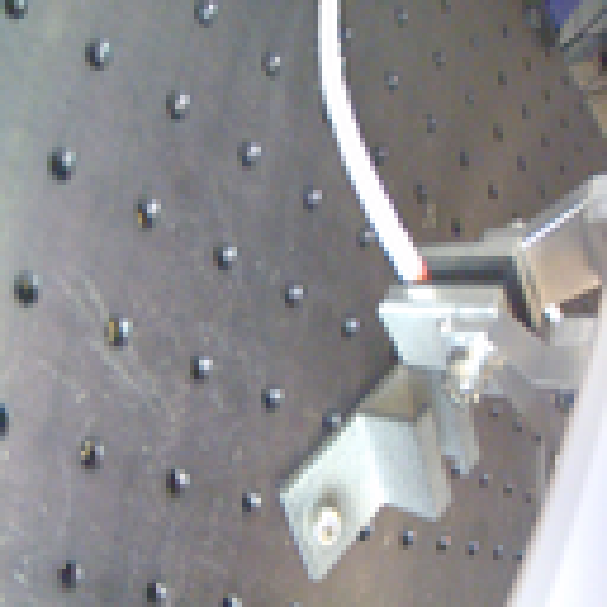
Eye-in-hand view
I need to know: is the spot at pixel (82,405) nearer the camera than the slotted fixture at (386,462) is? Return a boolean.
True
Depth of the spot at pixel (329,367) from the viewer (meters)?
0.160m.
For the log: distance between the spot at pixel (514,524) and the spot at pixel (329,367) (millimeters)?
144mm.
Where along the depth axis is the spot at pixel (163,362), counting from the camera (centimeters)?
12.7cm.
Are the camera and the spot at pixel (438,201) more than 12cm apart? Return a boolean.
True
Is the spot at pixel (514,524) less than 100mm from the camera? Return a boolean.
False
